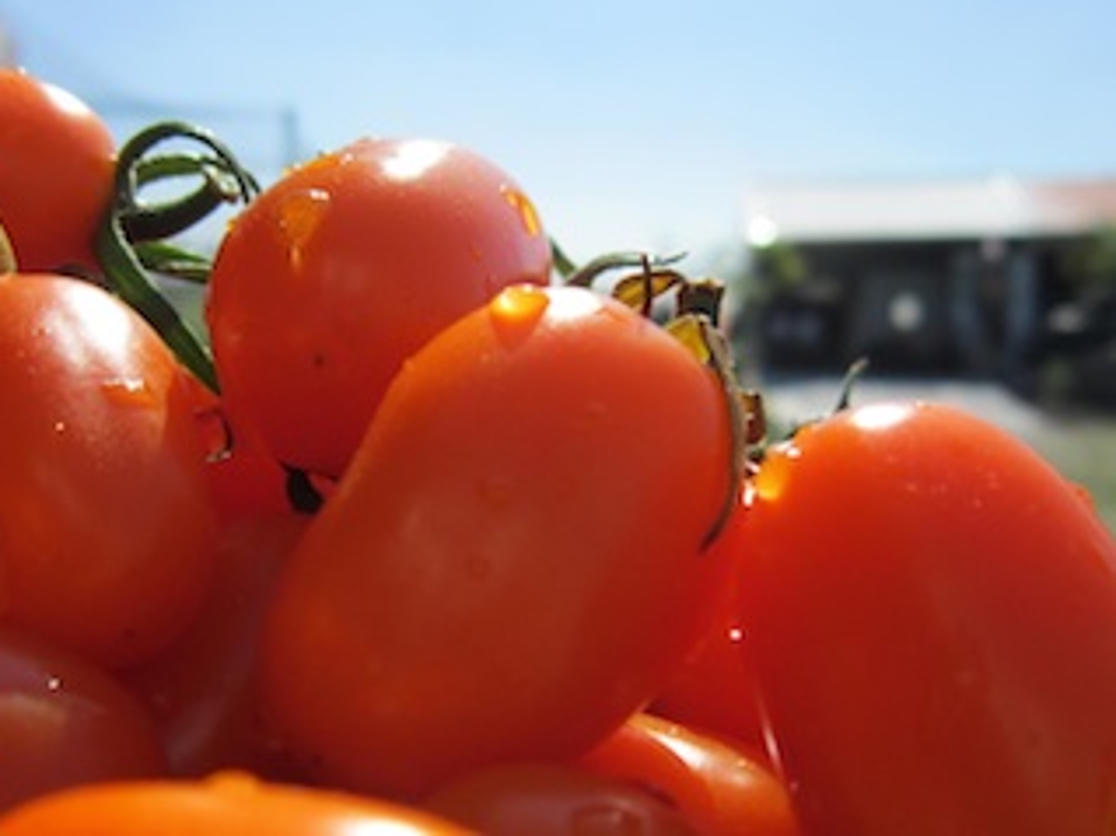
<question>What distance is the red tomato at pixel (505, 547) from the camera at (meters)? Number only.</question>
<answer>0.167</answer>
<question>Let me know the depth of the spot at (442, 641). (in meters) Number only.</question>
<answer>0.167</answer>
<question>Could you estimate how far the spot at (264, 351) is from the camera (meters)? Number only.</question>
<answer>0.171</answer>
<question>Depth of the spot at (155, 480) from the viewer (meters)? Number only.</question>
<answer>0.169</answer>
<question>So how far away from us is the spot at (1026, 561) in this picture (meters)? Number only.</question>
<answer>0.168</answer>
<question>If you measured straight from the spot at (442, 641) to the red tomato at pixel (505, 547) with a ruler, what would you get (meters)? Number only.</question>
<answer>0.008</answer>
